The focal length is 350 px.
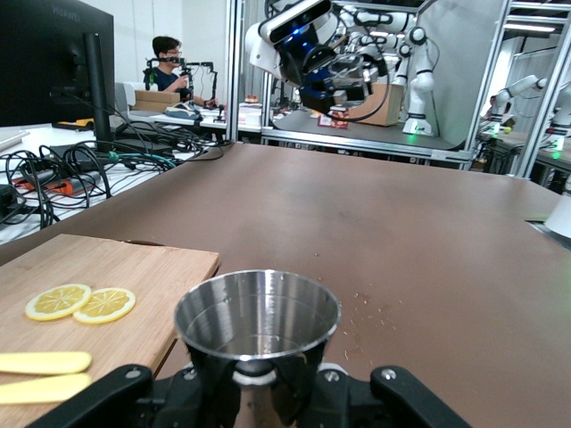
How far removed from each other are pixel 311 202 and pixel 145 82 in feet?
7.880

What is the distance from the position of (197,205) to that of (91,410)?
25.66 inches

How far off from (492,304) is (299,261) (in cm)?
27.7

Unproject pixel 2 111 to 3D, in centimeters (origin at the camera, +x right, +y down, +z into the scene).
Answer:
(-61.8, -23.0, 74.1)

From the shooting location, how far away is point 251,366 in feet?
0.293

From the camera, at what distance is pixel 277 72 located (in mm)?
584

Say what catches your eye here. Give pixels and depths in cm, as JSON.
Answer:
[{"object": "steel cup", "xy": [257, 314], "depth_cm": 13.7}]

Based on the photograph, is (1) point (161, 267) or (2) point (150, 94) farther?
(2) point (150, 94)

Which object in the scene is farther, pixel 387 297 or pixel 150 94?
pixel 150 94

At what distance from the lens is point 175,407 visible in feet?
0.311

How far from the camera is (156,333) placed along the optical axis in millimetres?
331

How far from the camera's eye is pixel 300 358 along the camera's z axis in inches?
3.60

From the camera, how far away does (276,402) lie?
91 mm

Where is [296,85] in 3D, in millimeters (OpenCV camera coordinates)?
(13, -221, 575)

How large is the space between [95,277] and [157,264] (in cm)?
7.3

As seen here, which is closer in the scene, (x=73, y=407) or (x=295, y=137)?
(x=73, y=407)

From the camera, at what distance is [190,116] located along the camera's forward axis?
6.981 feet

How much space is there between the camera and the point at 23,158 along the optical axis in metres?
0.717
